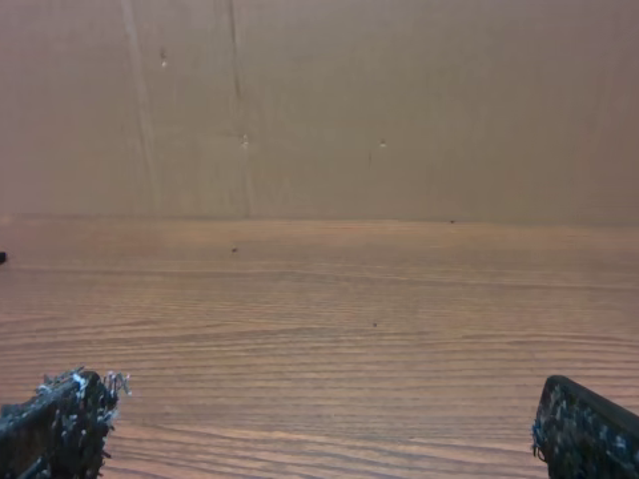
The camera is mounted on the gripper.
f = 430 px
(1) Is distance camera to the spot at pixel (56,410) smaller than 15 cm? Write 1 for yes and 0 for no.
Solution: 1
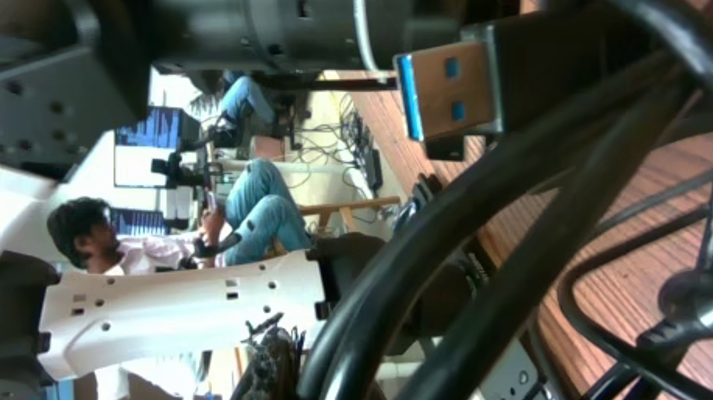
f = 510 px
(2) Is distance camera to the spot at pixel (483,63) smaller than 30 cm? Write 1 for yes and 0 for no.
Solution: 1
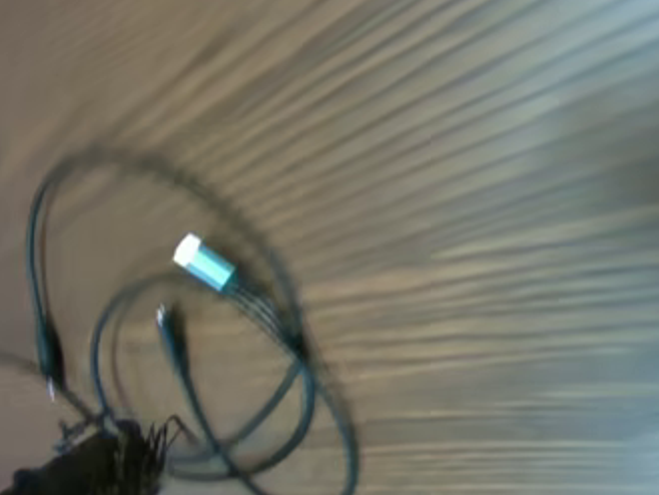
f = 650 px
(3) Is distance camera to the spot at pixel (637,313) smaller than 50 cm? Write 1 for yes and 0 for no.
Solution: 1
